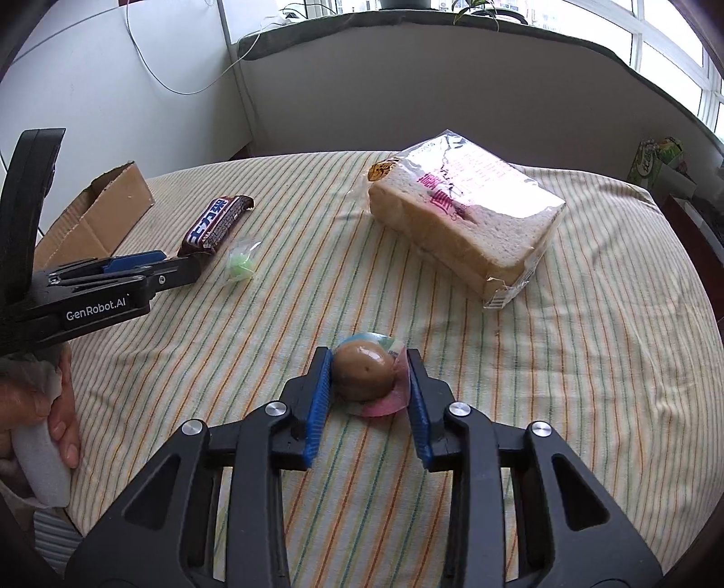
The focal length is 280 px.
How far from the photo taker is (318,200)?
0.21 m

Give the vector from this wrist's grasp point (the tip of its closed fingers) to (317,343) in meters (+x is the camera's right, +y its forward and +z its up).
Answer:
(-0.024, 0.005, 0.008)

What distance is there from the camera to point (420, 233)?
15.5 centimetres

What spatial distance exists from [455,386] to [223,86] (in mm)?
794

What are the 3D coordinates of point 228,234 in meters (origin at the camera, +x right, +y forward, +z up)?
(-0.105, 0.196, 0.040)

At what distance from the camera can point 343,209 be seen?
19.9cm

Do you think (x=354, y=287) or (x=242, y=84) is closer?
(x=354, y=287)

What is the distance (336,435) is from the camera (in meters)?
0.10

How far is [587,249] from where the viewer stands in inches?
6.02

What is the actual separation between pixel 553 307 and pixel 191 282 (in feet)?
0.73

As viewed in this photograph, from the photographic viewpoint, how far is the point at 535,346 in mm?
118

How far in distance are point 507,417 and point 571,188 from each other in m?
0.22

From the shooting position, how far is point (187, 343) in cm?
13.9

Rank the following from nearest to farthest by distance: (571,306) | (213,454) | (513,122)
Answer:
(213,454)
(571,306)
(513,122)

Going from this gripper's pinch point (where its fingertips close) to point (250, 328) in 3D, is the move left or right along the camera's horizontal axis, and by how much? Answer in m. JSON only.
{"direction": "left", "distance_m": 0.063}

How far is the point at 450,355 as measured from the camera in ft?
0.40

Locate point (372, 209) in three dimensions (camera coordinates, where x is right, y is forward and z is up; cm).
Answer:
(0.6, 18.2, 5.1)

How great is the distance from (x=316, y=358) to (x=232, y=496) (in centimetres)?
6.7

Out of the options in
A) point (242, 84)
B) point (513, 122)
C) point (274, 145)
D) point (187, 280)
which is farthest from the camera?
point (274, 145)

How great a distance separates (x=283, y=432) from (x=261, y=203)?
0.643 feet

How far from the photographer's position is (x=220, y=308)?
0.15 meters

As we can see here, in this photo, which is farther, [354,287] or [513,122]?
[513,122]

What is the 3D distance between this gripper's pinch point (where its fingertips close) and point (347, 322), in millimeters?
23

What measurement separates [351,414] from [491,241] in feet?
0.33

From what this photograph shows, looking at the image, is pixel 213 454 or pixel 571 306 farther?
pixel 571 306

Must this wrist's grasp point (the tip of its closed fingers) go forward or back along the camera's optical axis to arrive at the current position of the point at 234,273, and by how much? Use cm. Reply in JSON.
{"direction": "forward", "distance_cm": 2.9}

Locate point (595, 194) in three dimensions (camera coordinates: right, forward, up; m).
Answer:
(0.224, 0.189, 0.089)
